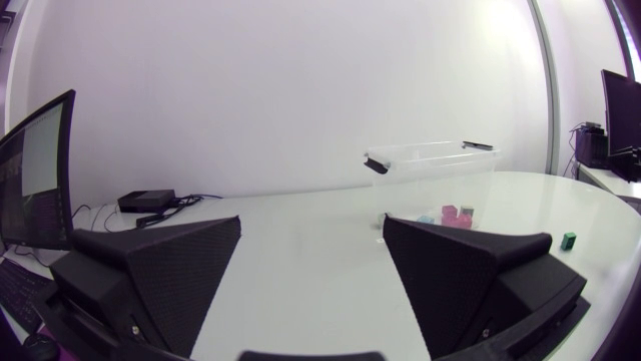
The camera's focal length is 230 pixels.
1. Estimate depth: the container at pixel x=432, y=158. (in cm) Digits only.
33.7
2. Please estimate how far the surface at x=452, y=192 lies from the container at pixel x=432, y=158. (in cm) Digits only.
9.6
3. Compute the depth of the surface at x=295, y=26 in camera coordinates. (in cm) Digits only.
68.5
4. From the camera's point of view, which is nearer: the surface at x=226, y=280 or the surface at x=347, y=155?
surface at x=226, y=280
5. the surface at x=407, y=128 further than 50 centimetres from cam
yes
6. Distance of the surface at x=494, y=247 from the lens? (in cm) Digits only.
4.2
